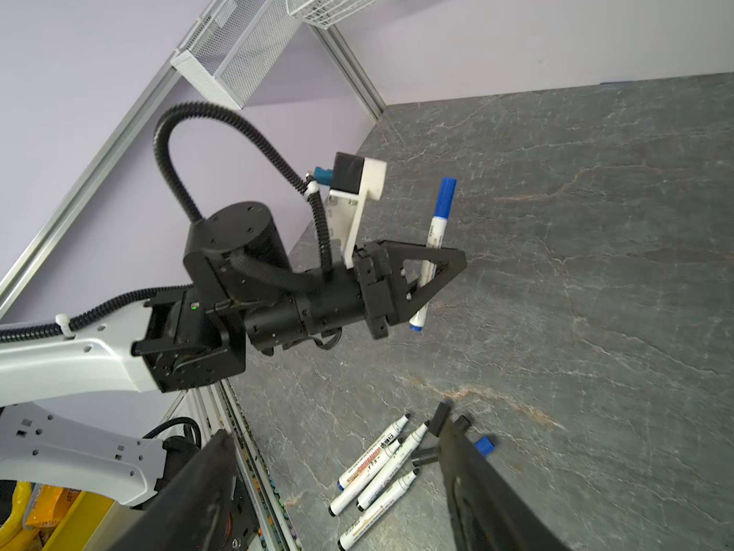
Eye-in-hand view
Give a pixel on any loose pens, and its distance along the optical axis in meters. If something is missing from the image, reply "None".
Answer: x=376, y=467, 0.392 meters
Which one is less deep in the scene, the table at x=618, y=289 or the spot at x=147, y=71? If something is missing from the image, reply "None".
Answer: table at x=618, y=289
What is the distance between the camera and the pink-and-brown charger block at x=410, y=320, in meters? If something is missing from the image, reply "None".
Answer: None
